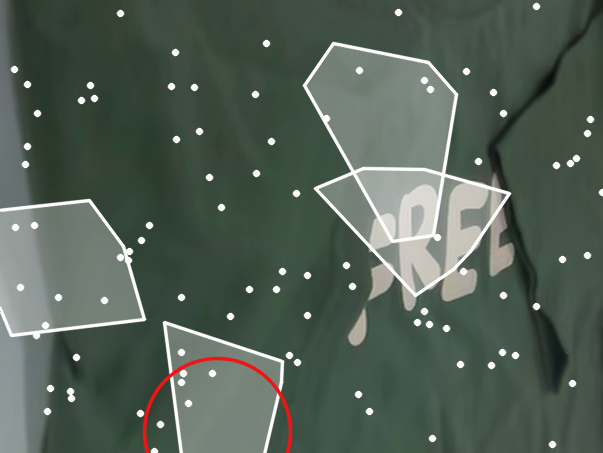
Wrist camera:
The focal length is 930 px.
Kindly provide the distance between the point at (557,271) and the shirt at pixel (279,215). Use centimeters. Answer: 26.7
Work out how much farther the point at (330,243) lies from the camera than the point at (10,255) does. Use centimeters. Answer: 9.9
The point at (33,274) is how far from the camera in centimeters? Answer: 24.3
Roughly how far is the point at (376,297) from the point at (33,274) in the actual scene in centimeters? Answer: 16.5
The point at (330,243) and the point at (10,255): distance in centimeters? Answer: 13.0
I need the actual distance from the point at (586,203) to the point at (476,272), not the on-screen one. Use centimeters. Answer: 12.3
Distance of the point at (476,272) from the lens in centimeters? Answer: 44.8
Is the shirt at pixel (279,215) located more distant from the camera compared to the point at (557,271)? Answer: No.
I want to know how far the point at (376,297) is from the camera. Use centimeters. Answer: 37.3
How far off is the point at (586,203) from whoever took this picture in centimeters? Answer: 53.6
